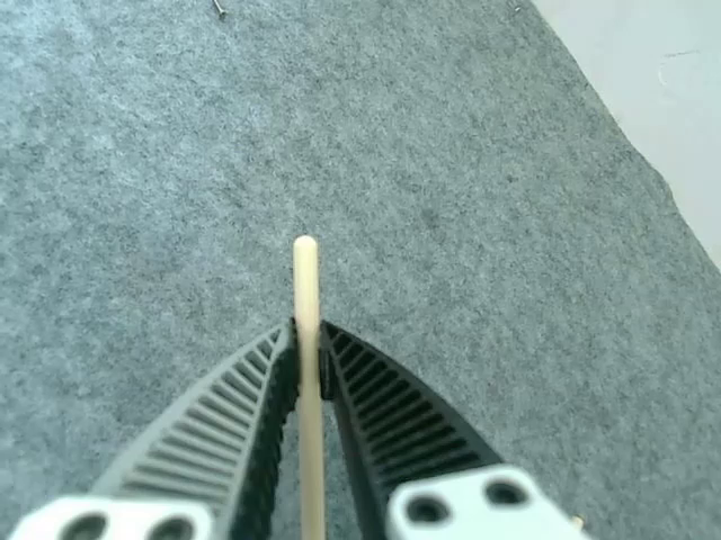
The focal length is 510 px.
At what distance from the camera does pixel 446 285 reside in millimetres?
225

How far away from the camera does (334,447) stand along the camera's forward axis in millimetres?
174

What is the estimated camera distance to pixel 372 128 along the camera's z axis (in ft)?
0.77

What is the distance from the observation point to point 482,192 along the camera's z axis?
0.26 m

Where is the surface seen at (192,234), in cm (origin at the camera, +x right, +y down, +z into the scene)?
(-5.9, -1.3, 17.8)

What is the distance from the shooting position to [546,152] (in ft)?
0.95

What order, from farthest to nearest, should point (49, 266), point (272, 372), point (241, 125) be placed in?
point (241, 125) > point (49, 266) > point (272, 372)

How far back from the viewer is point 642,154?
333 millimetres

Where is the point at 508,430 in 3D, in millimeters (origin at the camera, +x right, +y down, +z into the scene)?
(62, 67, 216)

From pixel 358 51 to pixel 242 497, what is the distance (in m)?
0.22

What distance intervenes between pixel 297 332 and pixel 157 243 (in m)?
0.07

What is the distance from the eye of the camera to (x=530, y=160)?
0.924 ft

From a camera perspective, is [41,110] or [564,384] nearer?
[41,110]

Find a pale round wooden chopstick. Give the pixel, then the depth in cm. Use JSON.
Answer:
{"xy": [305, 282], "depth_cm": 13.3}

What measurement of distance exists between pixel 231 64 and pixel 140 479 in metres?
0.18

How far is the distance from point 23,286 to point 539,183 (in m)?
0.24

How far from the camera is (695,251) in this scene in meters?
0.33

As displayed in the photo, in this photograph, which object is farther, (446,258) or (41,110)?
(446,258)
